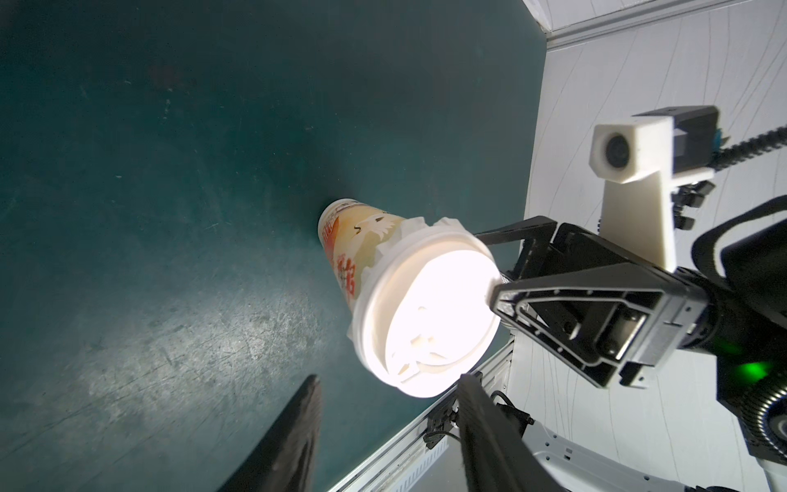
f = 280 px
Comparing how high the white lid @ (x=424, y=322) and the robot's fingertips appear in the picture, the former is higher.
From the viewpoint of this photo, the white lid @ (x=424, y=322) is 0.139 metres away.
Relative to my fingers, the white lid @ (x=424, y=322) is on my right.
